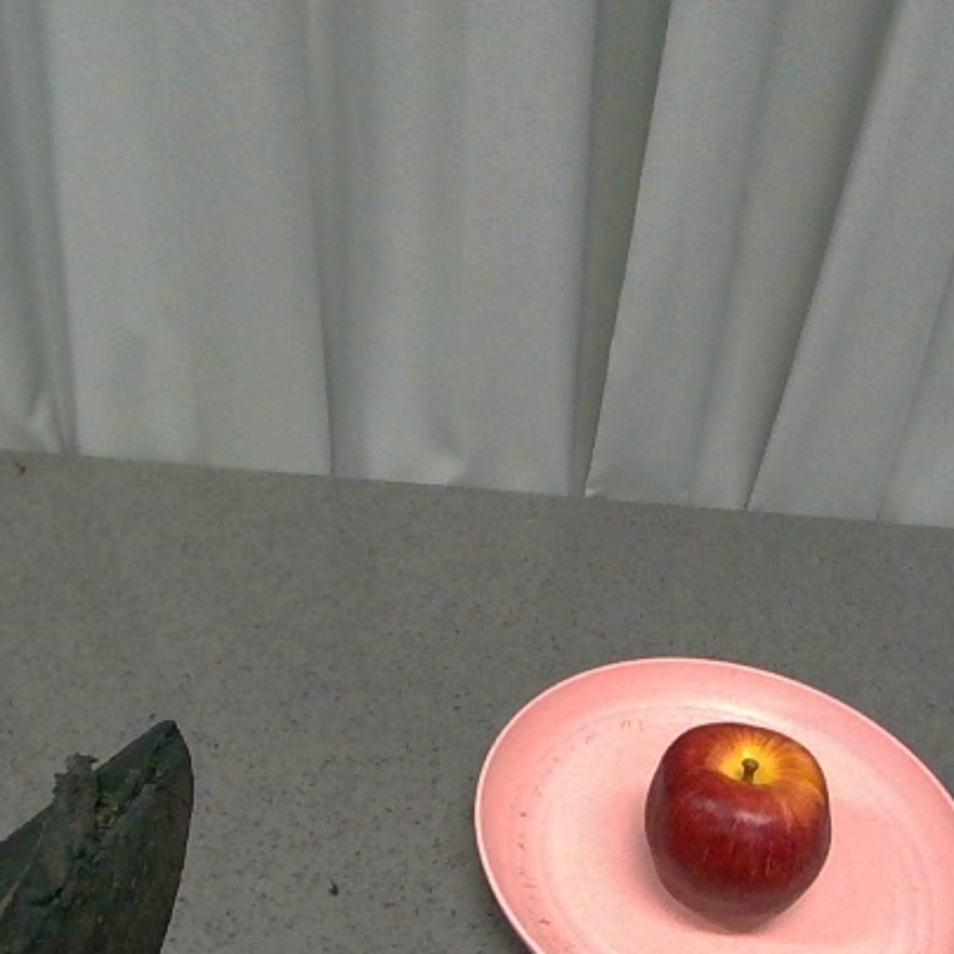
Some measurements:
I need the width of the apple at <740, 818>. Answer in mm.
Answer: Maybe 74 mm.
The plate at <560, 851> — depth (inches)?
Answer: It's 17.1 in away.
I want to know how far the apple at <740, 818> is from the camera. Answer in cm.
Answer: The camera is 37.2 cm from the apple at <740, 818>.
